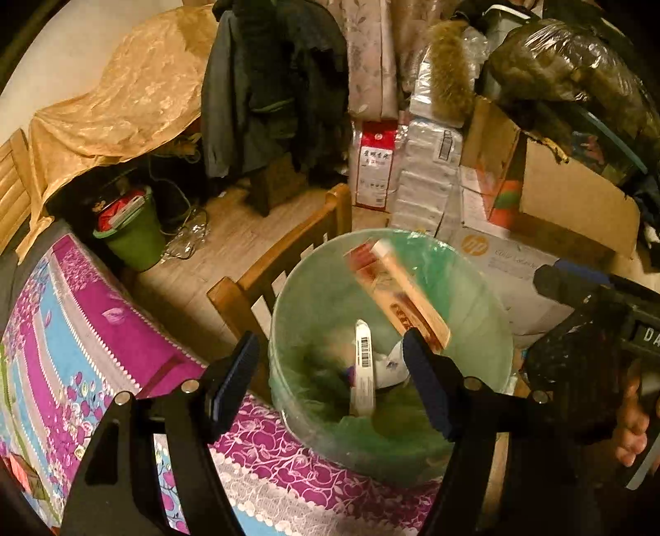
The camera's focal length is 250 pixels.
Is the spot at pixel x=404, y=456 further back in the scene than the spot at pixel x=226, y=266?
(A) Yes
(B) No
B

Which is the more faraway one, the spot at pixel x=345, y=70 or the spot at pixel x=303, y=146?
(A) the spot at pixel x=303, y=146
(B) the spot at pixel x=345, y=70
A

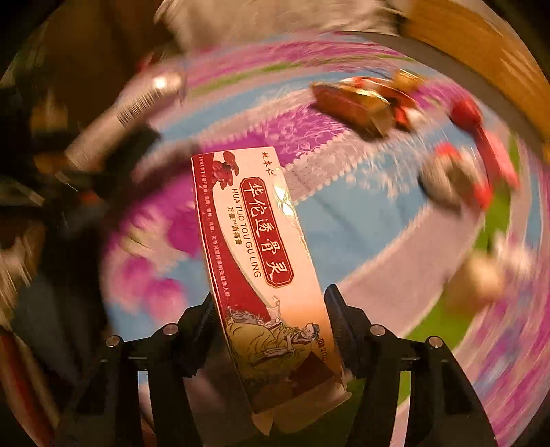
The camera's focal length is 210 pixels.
Is the spot at pixel x=152, y=246 further back in the scene than the spot at pixel x=414, y=133?
(A) Yes
(B) No
B

Which is the more faraway one, the spot at pixel x=294, y=246 or the spot at pixel x=339, y=93?
(A) the spot at pixel x=294, y=246
(B) the spot at pixel x=339, y=93
B

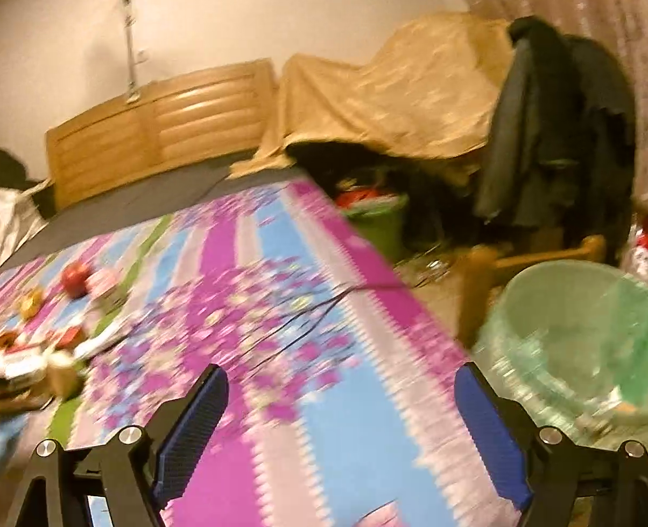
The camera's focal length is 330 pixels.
Is the spot at pixel x=315, y=162 further back in the scene than the spot at pixel x=260, y=412?
(A) Yes
(B) No
A

Which is the more faraway one, the spot at pixel x=87, y=361 or the spot at pixel x=518, y=377?
(A) the spot at pixel x=87, y=361
(B) the spot at pixel x=518, y=377
A

